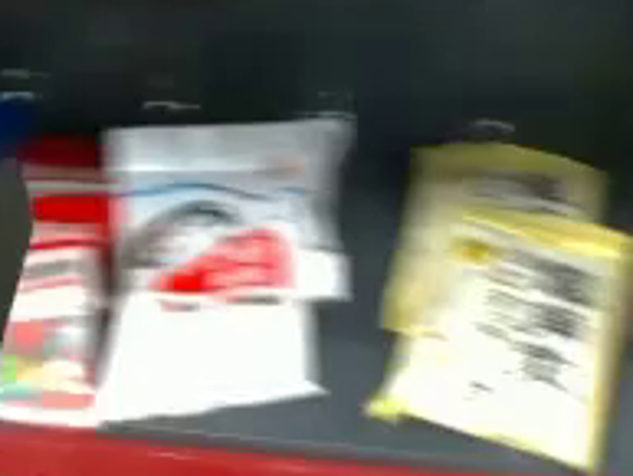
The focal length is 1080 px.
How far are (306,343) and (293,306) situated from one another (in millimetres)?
27

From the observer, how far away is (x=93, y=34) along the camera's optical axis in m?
0.85

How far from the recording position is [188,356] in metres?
0.72

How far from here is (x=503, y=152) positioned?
0.85 meters

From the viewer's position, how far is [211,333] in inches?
28.43

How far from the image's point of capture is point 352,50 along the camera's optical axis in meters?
0.82

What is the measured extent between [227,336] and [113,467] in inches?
4.46

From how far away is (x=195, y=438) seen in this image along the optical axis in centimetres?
69.3

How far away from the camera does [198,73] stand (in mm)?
861

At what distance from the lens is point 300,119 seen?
2.876ft

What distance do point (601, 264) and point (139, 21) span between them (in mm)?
393

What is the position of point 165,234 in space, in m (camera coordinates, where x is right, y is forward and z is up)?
(-0.104, 0.760, 0.001)

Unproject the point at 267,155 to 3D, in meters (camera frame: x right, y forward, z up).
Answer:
(-0.035, 0.798, 0.059)

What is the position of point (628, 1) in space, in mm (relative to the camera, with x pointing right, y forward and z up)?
(223, 763, 168)

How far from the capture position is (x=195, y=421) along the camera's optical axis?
70.0 cm

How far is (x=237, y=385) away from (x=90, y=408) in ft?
0.32

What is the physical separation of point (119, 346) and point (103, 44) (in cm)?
26.2
